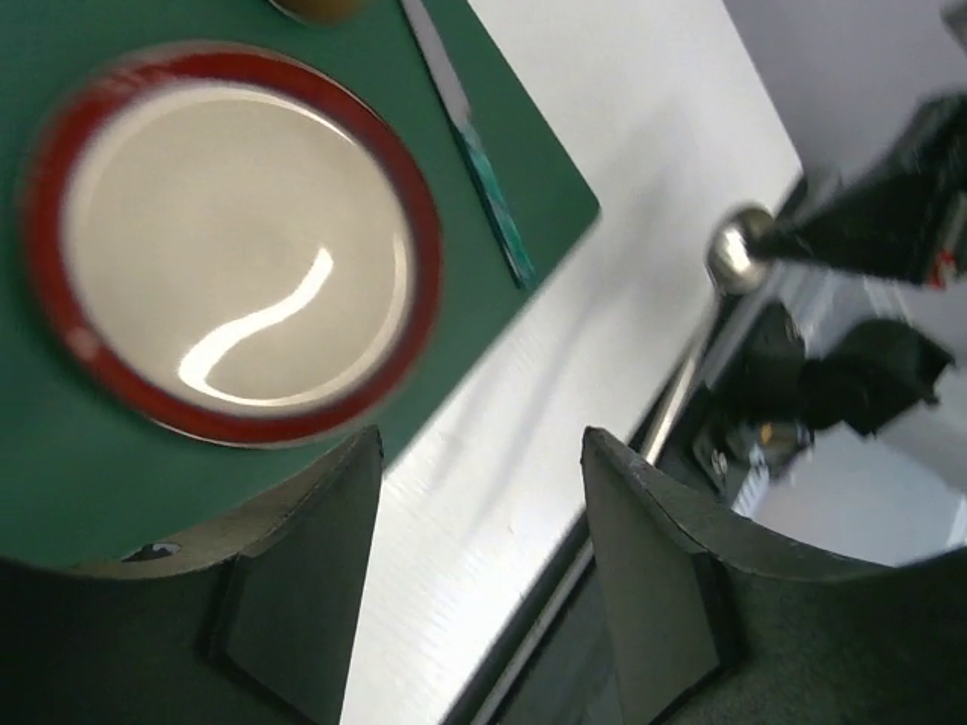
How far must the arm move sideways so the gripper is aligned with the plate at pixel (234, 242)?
left 12.7 cm

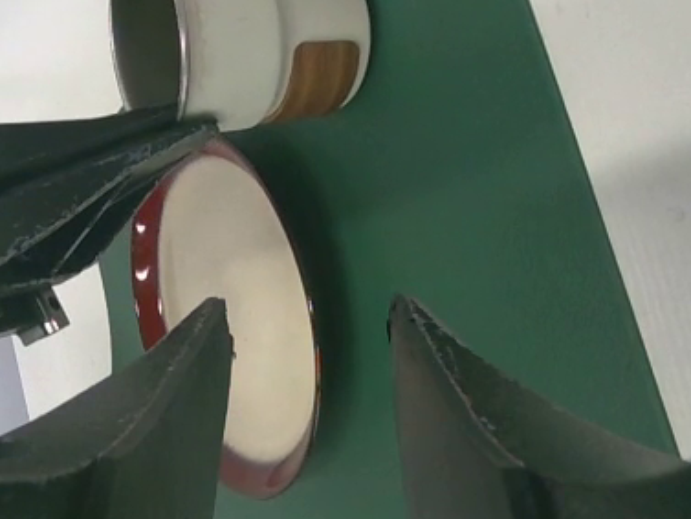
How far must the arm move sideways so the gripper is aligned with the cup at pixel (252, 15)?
left 2.2 cm

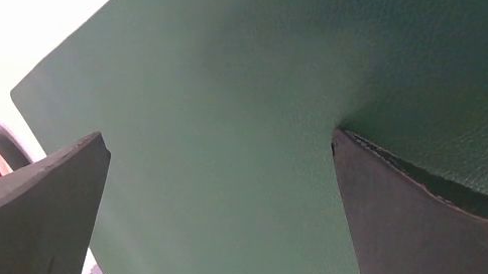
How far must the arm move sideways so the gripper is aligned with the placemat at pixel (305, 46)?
right 3.0 cm

